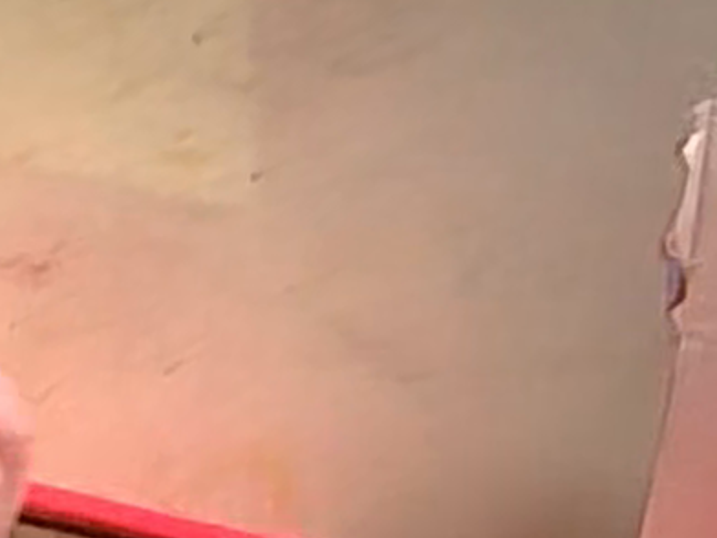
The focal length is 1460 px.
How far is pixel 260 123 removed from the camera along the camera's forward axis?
640 millimetres

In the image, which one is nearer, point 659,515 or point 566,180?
point 659,515

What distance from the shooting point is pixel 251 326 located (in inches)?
24.11

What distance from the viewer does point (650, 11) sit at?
676 millimetres

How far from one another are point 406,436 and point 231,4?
0.21m

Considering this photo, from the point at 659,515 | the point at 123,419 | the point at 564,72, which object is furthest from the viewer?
the point at 564,72

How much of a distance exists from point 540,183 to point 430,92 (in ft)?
0.20

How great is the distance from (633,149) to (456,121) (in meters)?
0.08

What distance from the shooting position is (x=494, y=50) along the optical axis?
0.66m

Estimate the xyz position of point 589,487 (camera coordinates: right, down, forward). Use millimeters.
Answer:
(92, 87, 602)

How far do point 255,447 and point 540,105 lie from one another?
200 millimetres

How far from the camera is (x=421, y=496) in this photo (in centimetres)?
59.2

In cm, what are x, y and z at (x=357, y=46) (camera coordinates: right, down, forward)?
(0.0, -9.8, 65.0)

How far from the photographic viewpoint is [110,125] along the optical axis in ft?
2.08

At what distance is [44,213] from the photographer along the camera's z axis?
0.62 metres

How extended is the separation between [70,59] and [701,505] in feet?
1.05

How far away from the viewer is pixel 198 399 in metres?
0.60

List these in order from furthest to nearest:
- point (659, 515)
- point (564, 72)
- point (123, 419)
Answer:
point (564, 72) > point (123, 419) > point (659, 515)

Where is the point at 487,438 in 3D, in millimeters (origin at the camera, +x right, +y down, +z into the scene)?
(52, 69, 606)

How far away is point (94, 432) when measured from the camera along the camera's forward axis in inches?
23.53

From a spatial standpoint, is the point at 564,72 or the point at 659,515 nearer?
the point at 659,515

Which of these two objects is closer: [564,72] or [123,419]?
[123,419]

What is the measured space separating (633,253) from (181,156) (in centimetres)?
19.9
